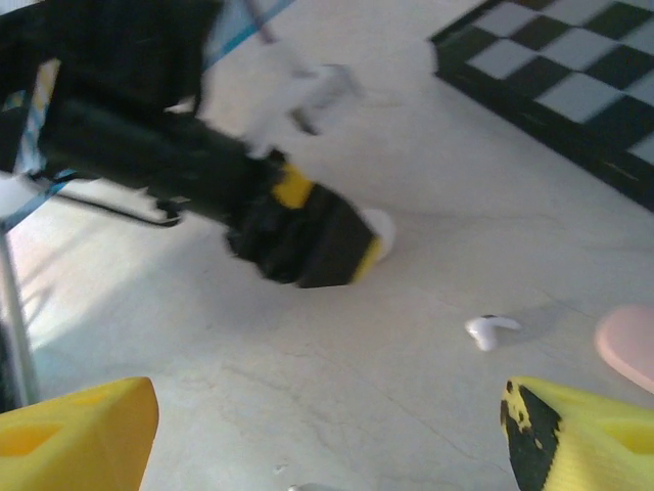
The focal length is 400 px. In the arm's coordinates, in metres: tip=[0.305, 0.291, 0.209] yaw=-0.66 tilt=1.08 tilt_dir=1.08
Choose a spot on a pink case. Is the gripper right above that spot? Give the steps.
Pink case: at (629, 343)
Where the gripper would land: (425, 473)
Error right in the picture: about 0.125 m
Error up in the picture: about 0.058 m
Picture right, in the arm's axes = (cos(yaw), sin(yaw)) = (cos(-0.66), sin(-0.66)) = (0.790, -0.613)
Picture up, in the arm's axes = (-sin(yaw), cos(yaw)) = (0.613, 0.790)
Move = error right * picture right + error up * picture up = 0.125 * (0.790, -0.613) + 0.058 * (0.613, 0.790) = (0.134, -0.031) m
Target = tip + move = (0.305, 0.291) + (0.134, -0.031) = (0.439, 0.260) m
Distance to move = sqrt(0.134^2 + (-0.031)^2) = 0.138 m
Lined up (within 0.02 m)? 0.138 >= 0.02, so no
